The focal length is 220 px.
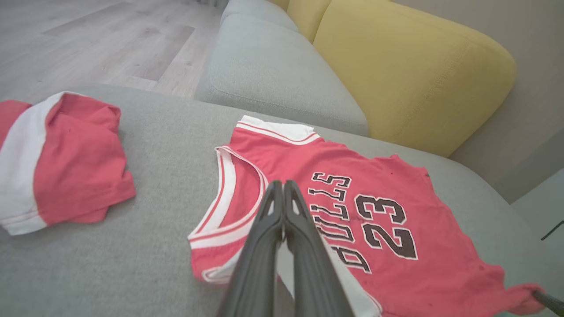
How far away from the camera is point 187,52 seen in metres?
1.53

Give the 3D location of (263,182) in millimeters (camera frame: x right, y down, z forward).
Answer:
(-26, 19, 295)

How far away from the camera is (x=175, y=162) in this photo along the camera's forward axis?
28.9 cm

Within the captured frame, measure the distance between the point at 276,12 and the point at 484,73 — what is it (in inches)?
71.64

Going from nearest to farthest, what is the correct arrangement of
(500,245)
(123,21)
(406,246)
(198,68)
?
(406,246) → (500,245) → (198,68) → (123,21)

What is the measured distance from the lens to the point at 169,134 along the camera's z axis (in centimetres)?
32.8

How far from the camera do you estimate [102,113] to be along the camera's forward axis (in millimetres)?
262

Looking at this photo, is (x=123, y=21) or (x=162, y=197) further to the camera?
(x=123, y=21)

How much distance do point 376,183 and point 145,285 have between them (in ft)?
1.15

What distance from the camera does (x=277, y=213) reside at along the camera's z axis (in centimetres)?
8.2

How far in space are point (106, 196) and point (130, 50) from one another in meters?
1.52

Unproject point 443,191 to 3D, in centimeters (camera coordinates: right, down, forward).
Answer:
(34.4, 5.0, 44.9)

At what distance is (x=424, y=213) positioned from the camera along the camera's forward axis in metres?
0.35

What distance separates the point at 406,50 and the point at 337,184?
0.62m

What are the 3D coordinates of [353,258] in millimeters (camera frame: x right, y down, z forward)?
(88, 112, 264)

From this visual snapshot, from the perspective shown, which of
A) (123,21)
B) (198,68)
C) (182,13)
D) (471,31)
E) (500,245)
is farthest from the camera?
(182,13)

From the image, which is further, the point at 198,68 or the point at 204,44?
the point at 204,44

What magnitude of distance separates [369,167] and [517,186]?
28.21 inches

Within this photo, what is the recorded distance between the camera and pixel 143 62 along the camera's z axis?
48.69 inches

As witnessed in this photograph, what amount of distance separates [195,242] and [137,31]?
197.0cm

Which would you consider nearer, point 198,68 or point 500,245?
point 500,245

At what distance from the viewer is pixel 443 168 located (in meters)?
0.56

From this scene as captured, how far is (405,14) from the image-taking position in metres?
0.76
